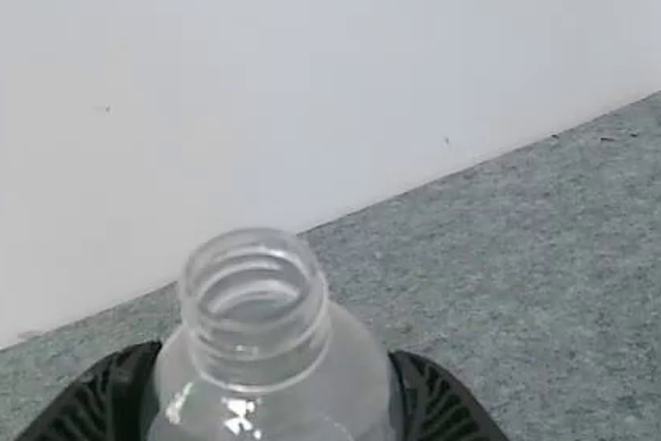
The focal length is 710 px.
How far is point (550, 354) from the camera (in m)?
0.354
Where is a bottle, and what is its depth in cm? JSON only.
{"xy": [271, 440], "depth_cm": 11.1}
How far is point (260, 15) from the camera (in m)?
0.460
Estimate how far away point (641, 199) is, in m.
0.462
